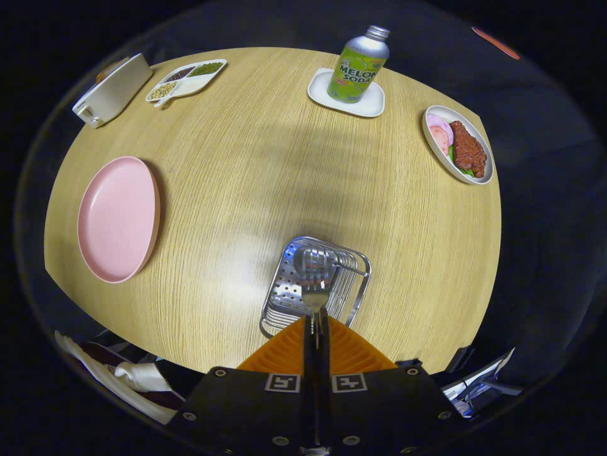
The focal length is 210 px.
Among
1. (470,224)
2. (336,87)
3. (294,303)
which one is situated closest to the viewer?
(294,303)

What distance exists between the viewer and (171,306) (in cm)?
21.7

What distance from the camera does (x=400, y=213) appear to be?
263mm

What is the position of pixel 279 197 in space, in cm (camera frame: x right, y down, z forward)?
(-2.9, -4.2, 25.0)

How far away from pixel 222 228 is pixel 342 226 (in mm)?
147

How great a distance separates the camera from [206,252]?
0.765 ft

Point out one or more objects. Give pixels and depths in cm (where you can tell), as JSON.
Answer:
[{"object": "metal fork", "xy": [315, 284]}, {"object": "pink plate", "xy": [117, 218]}, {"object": "white box", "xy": [114, 92]}, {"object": "green soda bottle", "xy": [358, 66]}, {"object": "wire cutlery holder", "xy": [351, 288]}, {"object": "white coaster", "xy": [372, 104], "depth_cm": 27.7}]

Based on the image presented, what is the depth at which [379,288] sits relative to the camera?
0.247 metres

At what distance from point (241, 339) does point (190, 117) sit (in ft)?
1.257

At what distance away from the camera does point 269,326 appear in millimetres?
226

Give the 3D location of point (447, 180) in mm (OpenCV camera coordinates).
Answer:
(240, -95, 280)

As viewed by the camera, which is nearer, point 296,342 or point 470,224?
point 296,342

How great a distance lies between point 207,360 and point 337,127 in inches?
16.88

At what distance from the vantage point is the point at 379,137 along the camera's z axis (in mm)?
275

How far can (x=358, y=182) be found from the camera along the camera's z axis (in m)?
0.262

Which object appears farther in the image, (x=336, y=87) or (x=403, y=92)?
(x=403, y=92)

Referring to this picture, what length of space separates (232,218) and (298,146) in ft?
0.450

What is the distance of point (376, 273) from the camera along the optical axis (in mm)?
249
